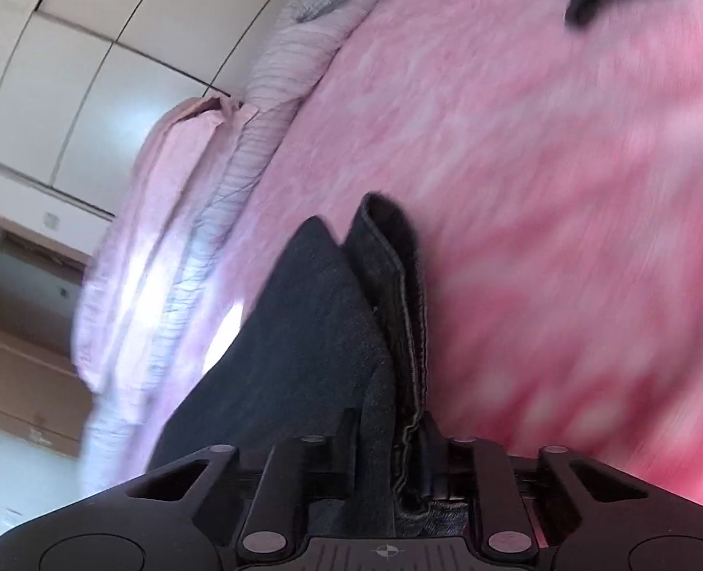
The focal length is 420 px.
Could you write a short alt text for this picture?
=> A black gripper holds a piece of dark fabric above a fluffy pink surface.
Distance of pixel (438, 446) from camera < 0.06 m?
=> no
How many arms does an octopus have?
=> An octopus has eight arms.
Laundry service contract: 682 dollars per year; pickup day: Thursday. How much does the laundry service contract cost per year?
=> The laundry service contract costs 682 dollars per year.
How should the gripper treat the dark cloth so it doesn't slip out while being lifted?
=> Grip firmly and lift slowly
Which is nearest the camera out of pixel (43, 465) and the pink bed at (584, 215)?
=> the pink bed at (584, 215)
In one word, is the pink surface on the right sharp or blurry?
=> Blurry
